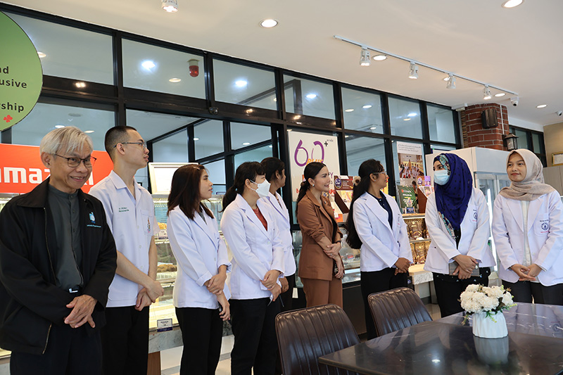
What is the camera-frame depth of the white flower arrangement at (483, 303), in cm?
195.8
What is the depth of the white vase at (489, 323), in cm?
192.5
